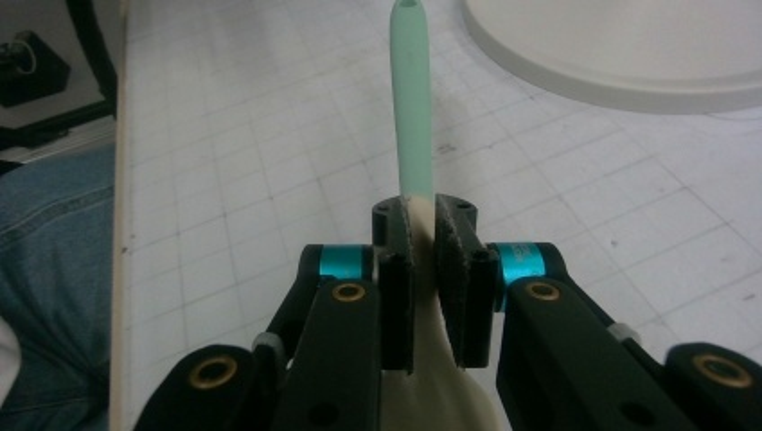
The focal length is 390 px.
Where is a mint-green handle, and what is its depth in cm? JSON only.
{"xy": [408, 31], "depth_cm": 14.3}
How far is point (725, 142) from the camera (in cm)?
17.2
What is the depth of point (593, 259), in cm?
15.1
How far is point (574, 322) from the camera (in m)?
0.06
